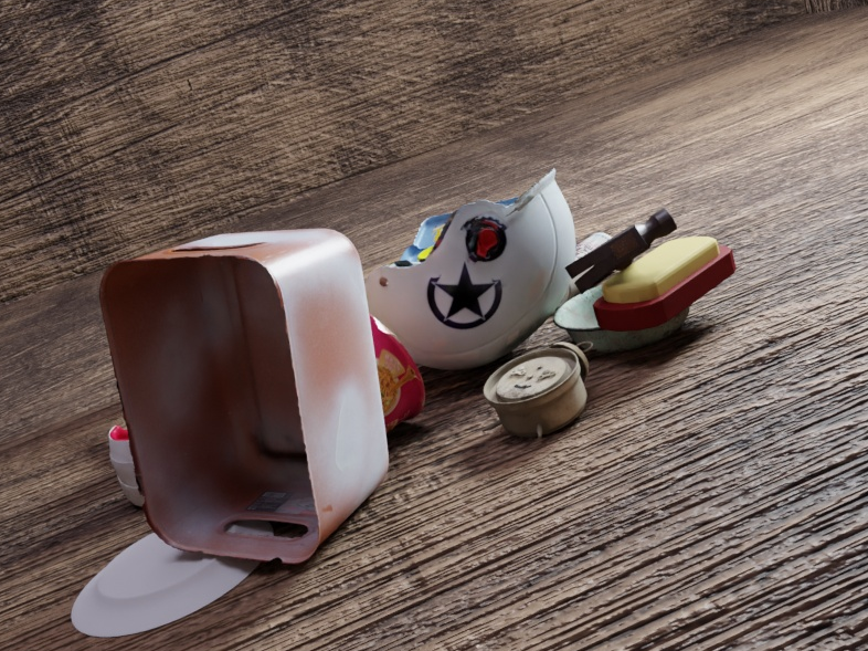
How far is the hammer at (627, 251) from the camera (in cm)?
114.7
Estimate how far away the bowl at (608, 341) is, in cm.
110.0
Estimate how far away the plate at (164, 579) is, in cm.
90.7
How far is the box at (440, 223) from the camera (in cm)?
139.9
